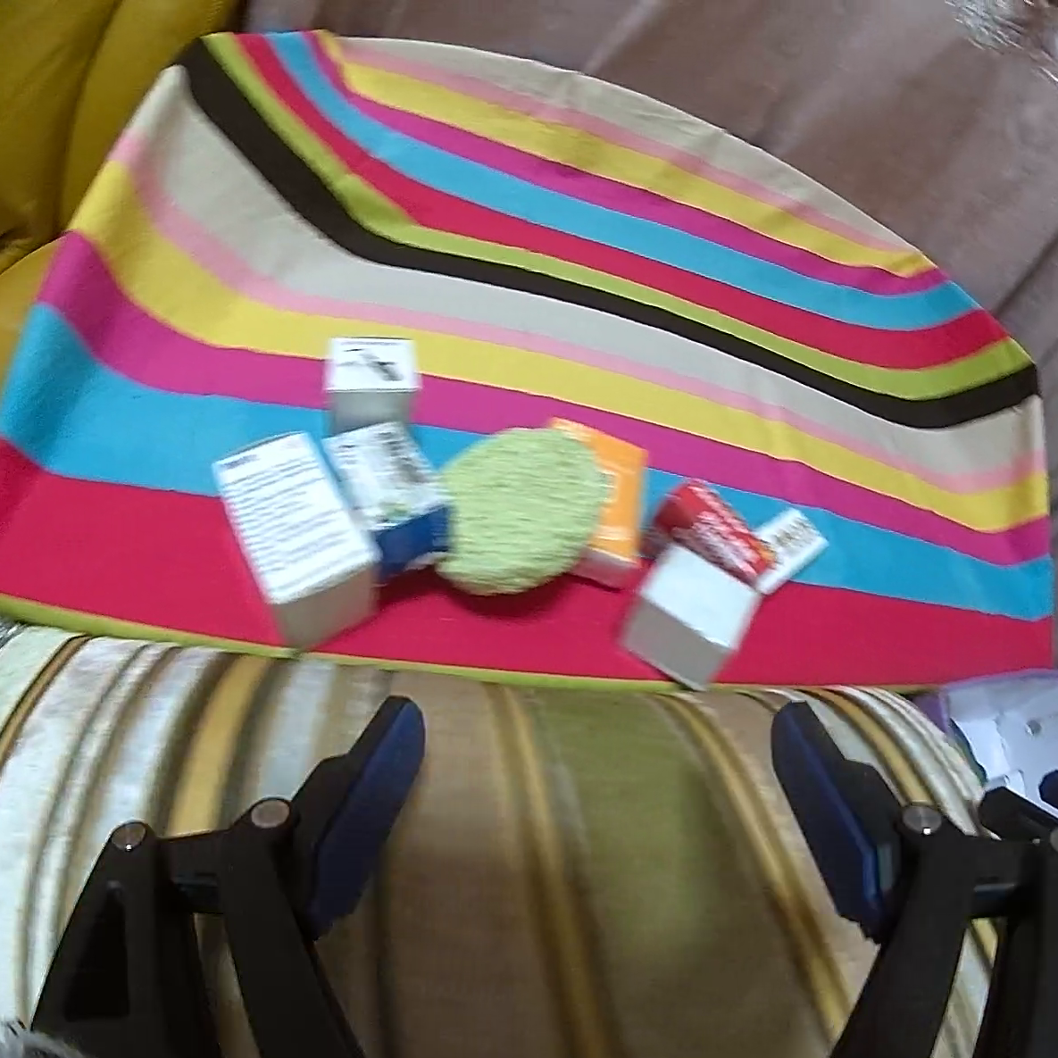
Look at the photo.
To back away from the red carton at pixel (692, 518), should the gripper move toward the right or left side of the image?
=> left
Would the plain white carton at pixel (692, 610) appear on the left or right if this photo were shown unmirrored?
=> right
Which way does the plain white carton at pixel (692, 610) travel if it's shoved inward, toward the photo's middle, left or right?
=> left
